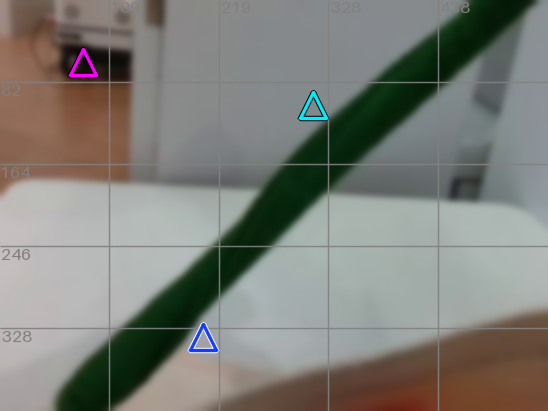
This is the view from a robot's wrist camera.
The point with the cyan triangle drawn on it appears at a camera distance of 28.9 in.
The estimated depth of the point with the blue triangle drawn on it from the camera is 18.1 in.
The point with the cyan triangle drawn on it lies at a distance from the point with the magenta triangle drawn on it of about 130.3 in.
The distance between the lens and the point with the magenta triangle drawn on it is 147.0 in.
